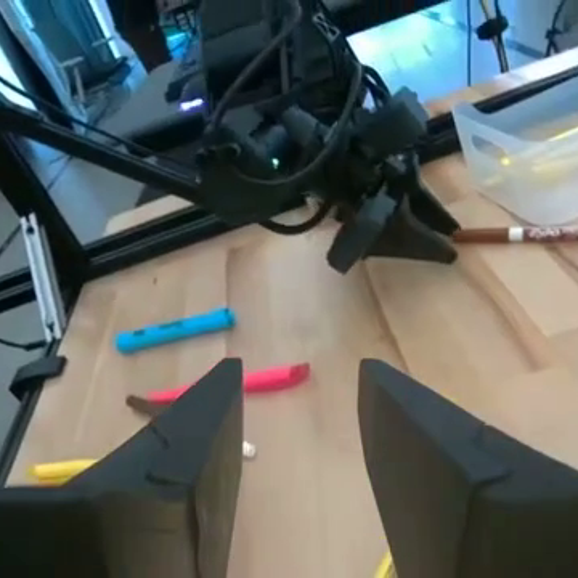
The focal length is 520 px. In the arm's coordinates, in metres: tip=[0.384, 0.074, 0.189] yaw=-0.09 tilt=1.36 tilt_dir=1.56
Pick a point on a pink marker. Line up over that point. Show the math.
Pink marker: pixel (276, 378)
Where the gripper would land: below the picture
Gap right in the picture ≈ -0.061 m
Gap up in the picture ≈ 0.210 m
Picture right, in the arm's axes = (cos(yaw), sin(yaw)) = (cos(-0.09), sin(-0.09)) = (0.996, -0.090)
Picture up, in the arm's axes = (-sin(yaw), cos(yaw)) = (0.090, 0.996)
Move = gap right × picture right + gap up × picture up = -0.061 × (0.996, -0.090) + 0.210 × (0.090, 0.996) = (-0.042, 0.215) m
New position = tip + move = (0.384, 0.074) + (-0.042, 0.215) = (0.342, 0.289) m
Distance to move = √((-0.042)² + 0.215²) = 0.219 m
Already lined up (within 0.02 m)? 0.219 ≥ 0.02, so no
